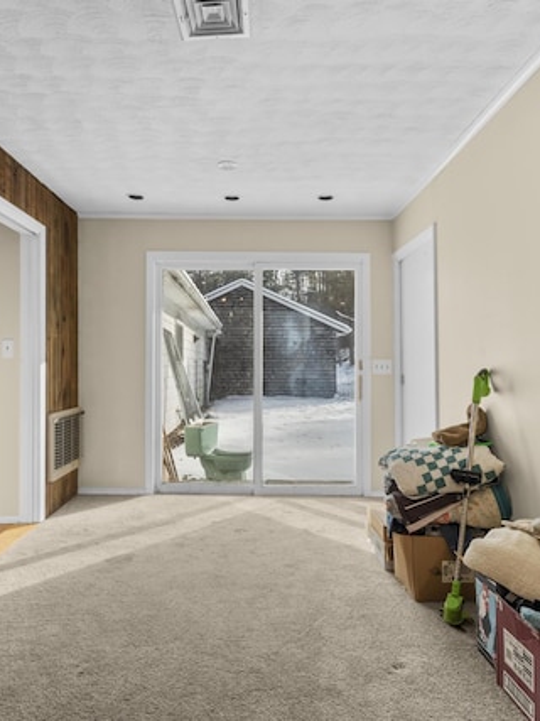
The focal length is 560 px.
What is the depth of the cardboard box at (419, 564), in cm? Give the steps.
Opposite edges: (422, 534), (422, 603)
Physical span ≈ 32.1 cm
Span in pixels = 603 − 534 = 69 px
Distance from the camera = focal length × physical span ÷ span in pixels = 560 × 32.1 ÷ 69 = 260.5 cm
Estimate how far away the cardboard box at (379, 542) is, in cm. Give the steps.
Opposite edges: (374, 504), (387, 572)
Physical span ≈ 38.8 cm
Span in pixels = √((387 − 374)² + (572 − 504)²) = 69 px
Distance from the camera = focal length × physical span ÷ span in pixels = 560 × 38.8 ÷ 69 = 314.9 cm
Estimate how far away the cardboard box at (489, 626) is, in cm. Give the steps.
Opposite edges: (488, 579), (490, 664)
Physical span ≈ 31.6 cm
Span in pixels = √((490 − 488)² + (664 − 579)²) = 85 px
Distance from the camera = focal length × physical span ÷ span in pixels = 560 × 31.6 ÷ 85 = 208.2 cm
